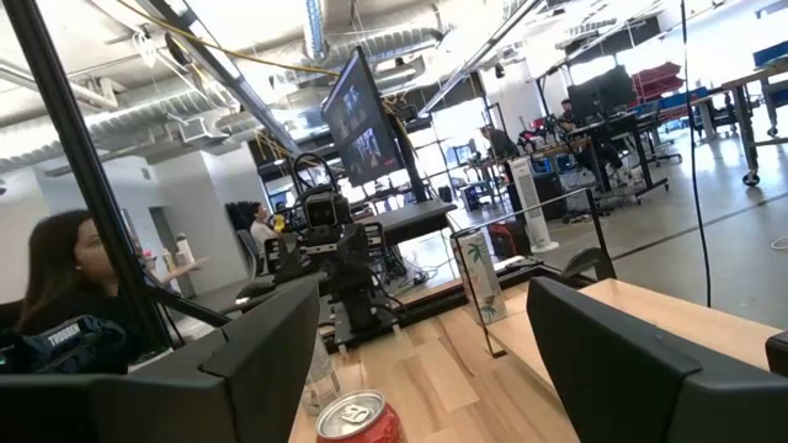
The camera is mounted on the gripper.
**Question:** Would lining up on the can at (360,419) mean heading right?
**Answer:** no

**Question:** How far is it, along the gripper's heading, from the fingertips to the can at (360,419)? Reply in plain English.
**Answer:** Close to 12.1 cm.

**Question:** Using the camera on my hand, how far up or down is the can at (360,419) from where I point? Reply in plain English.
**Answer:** That's 17.4 cm down, gripper frame.

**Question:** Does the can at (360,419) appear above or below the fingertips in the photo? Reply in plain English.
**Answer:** The can at (360,419) appears below the fingertips in the photo.

